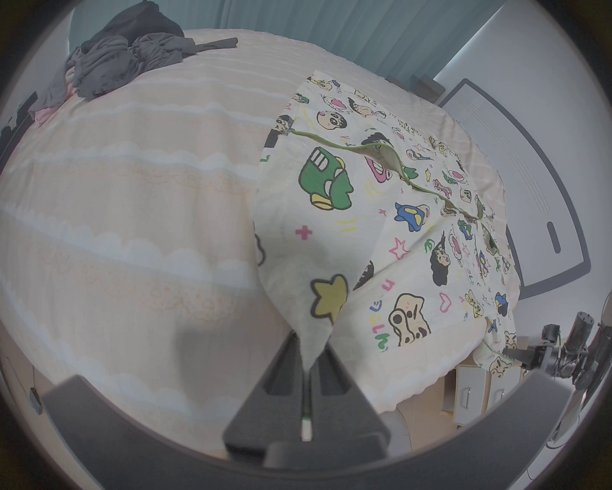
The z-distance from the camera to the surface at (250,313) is 8 cm.
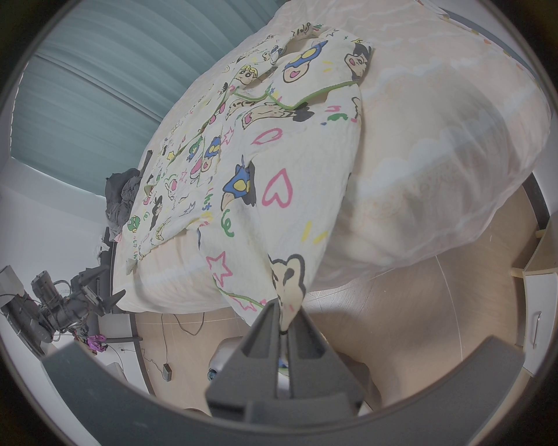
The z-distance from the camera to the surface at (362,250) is 10 cm.
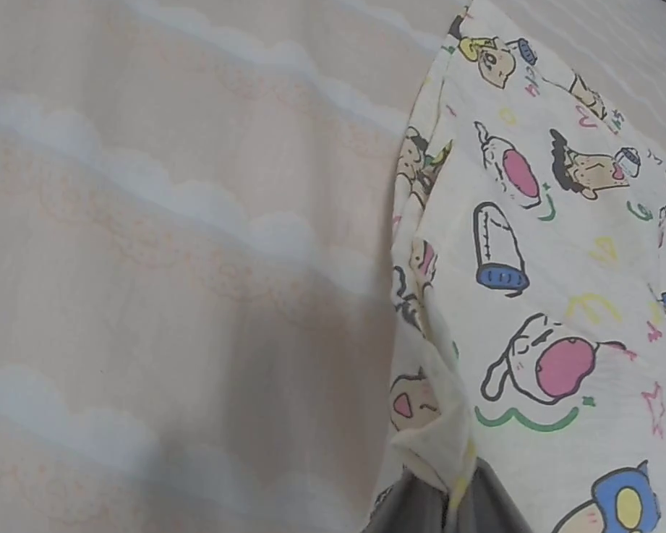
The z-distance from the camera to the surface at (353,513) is 10 cm.
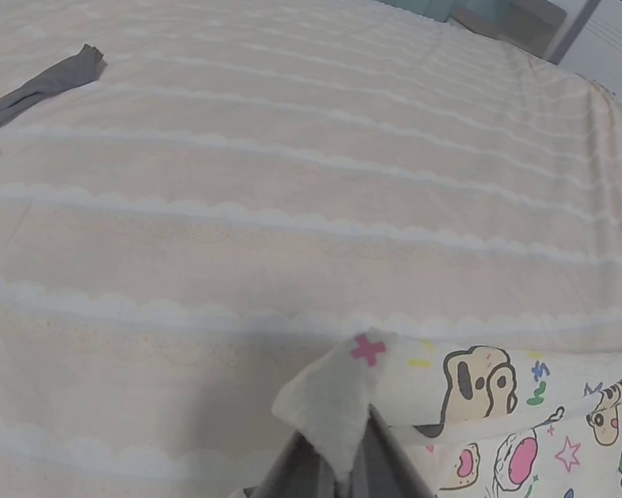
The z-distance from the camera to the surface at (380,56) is 47 cm.
